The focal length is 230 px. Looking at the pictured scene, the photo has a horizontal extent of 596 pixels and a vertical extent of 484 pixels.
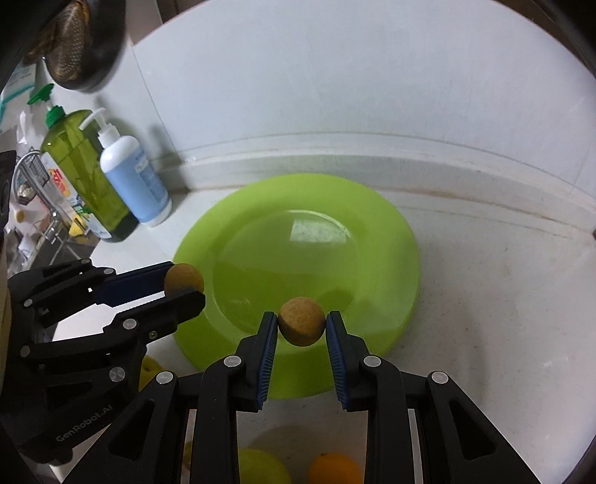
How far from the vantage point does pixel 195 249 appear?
21.0 centimetres

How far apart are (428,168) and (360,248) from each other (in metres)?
0.123

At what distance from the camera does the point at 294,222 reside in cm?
22.2

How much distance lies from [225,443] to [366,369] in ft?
0.175

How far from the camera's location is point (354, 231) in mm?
199

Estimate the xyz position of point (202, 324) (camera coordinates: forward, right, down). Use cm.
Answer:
(16.5, -7.8, 5.4)

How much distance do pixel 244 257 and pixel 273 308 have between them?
6.0 centimetres

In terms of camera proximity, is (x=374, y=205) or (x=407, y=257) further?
(x=374, y=205)

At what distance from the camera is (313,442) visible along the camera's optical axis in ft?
0.374

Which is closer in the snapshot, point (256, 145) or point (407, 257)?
point (407, 257)

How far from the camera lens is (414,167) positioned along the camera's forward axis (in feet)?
0.688

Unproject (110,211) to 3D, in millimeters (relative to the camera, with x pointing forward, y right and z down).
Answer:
(239, -272, -63)

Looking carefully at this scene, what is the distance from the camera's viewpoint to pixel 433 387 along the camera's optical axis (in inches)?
2.31

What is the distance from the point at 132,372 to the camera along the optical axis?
0.061m

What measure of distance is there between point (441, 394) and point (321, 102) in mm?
241

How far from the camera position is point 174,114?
0.220 meters

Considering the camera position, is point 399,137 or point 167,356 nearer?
point 167,356
